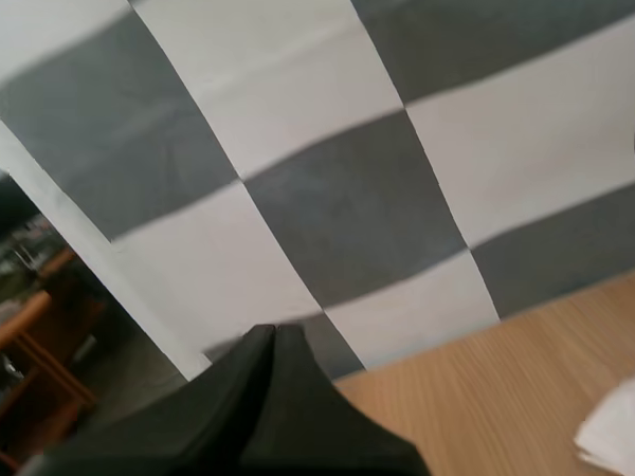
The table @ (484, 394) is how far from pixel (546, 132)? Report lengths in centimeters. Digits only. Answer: 22.9
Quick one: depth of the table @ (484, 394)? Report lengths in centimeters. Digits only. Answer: 36.4
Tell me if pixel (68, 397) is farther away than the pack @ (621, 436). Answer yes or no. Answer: Yes.
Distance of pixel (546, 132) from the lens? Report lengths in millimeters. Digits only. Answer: 321
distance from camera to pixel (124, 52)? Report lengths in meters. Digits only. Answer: 0.310
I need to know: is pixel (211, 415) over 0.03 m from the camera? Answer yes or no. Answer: Yes.
